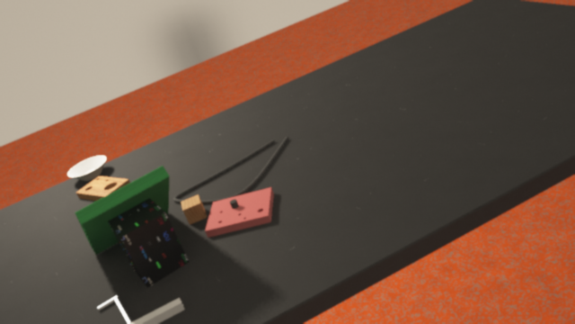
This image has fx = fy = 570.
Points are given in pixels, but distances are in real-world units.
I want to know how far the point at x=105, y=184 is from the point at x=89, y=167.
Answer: about 14.9 cm
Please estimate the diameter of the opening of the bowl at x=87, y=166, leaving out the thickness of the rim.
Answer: about 8.2 cm
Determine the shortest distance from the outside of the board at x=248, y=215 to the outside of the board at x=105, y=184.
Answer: about 27.0 cm
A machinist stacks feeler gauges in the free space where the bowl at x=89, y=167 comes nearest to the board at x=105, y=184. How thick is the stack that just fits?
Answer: about 1.9 cm
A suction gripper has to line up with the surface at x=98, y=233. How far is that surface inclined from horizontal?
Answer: about 41°
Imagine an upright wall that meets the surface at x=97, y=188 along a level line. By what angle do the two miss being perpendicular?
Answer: about 0°
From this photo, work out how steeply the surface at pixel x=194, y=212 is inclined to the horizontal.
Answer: about 90°
